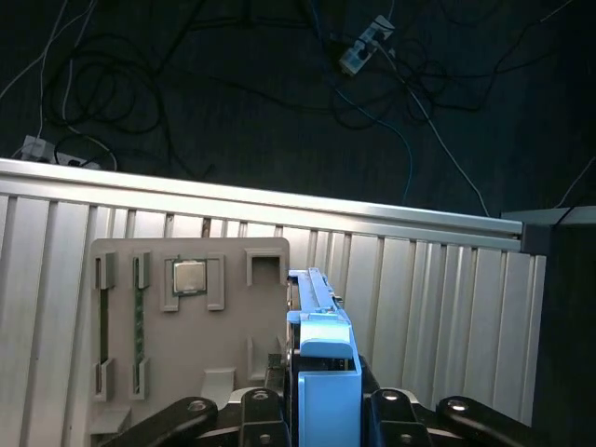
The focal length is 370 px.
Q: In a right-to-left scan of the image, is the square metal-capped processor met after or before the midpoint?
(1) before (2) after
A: (2) after
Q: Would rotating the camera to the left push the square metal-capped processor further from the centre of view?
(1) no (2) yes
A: (1) no
